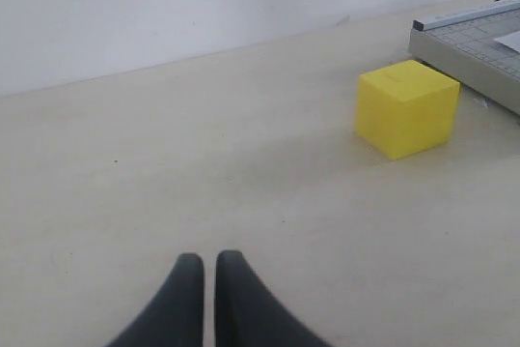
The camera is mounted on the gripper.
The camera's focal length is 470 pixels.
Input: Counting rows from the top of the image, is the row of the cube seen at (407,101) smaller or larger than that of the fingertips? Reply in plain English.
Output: The row number is smaller for the cube seen at (407,101).
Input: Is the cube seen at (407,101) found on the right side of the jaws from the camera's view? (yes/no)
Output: yes
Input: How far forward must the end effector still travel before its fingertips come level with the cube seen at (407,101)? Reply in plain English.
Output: Approx. 29.3 centimeters.
